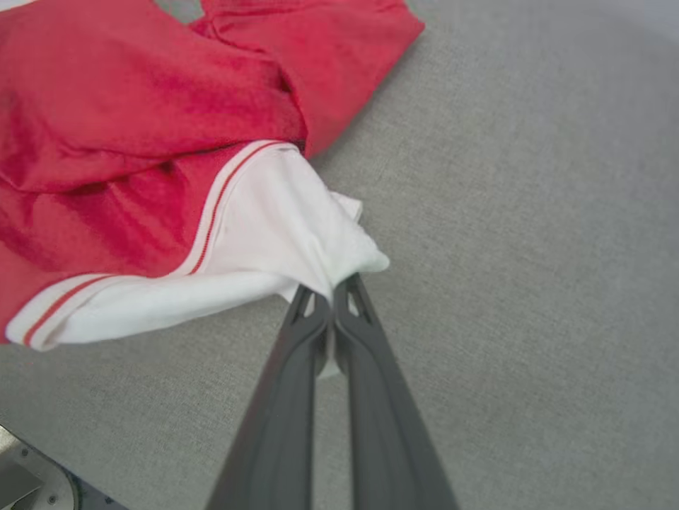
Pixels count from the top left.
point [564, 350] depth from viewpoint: 21.6 cm
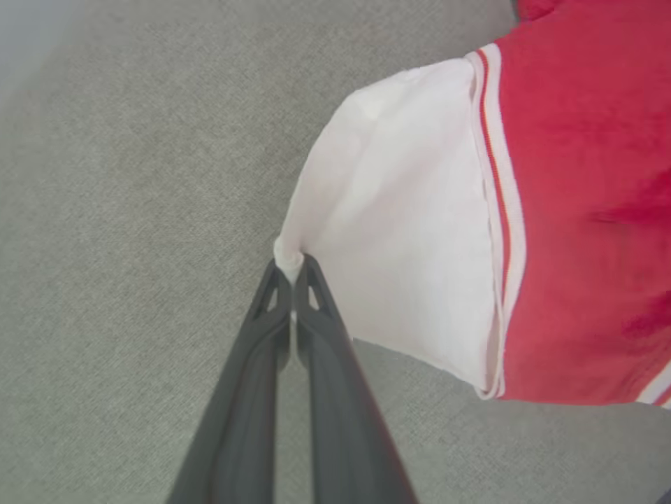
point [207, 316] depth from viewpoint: 19.6 cm
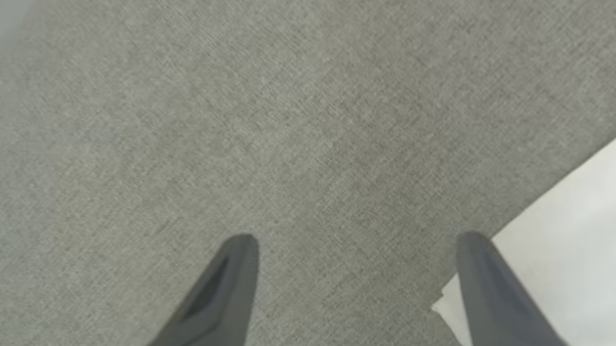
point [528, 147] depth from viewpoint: 17.5 cm
